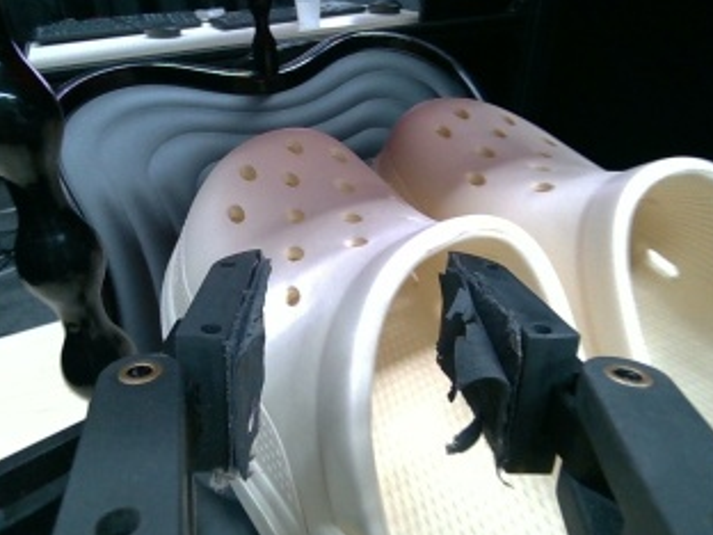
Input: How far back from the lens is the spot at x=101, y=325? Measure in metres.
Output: Close to 0.105 metres.
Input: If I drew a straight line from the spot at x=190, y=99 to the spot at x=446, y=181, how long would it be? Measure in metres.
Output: Estimated: 0.173 metres.
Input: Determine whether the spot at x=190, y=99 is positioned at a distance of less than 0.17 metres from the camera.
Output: Nope.
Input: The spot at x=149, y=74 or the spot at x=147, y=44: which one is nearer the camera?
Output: The spot at x=149, y=74 is the nearer one.
